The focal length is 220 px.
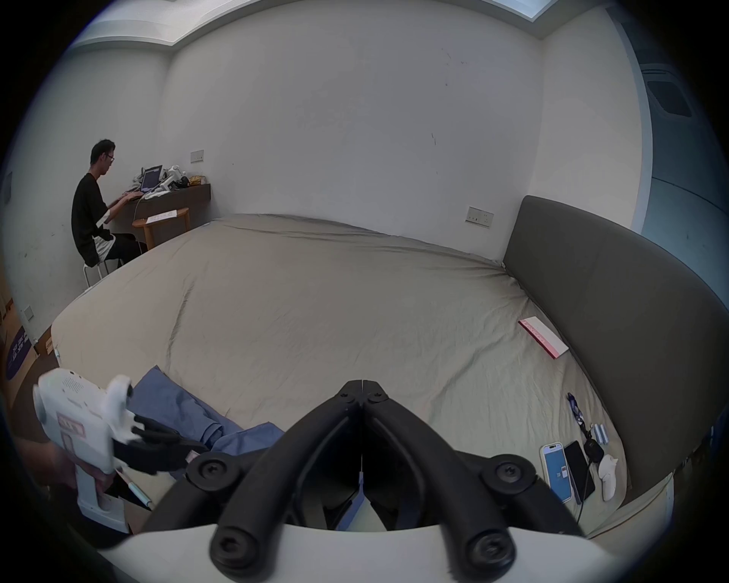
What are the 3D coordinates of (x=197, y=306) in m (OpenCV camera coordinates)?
(-0.491, 0.044, 0.506)

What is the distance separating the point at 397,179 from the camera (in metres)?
1.17

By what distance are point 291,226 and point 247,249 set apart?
40.2 cm

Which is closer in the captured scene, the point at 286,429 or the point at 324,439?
the point at 324,439

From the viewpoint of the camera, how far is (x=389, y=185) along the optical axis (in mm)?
1196

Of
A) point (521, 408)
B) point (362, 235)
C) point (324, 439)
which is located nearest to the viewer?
point (324, 439)

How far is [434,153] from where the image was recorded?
1.05 m

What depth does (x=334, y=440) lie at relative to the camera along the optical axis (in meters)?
0.07

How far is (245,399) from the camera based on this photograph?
33.0 cm

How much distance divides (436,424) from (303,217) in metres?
1.38

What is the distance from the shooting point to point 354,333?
53.9cm

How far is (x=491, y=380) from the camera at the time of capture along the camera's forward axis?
0.45m

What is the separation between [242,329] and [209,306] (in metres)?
0.16

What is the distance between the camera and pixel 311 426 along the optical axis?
0.07 metres

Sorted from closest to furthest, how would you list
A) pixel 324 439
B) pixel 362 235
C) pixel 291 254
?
pixel 324 439 → pixel 291 254 → pixel 362 235

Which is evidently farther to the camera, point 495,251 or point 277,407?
point 495,251

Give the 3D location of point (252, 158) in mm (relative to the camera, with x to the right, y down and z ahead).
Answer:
(-790, -938, 1194)

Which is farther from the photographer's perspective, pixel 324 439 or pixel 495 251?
pixel 495 251

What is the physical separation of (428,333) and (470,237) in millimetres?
977

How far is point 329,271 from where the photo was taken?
800 mm

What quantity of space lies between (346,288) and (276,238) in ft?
1.84

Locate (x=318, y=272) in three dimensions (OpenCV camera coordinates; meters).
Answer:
(-0.170, -0.072, 0.780)

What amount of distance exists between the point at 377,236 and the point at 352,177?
0.41m
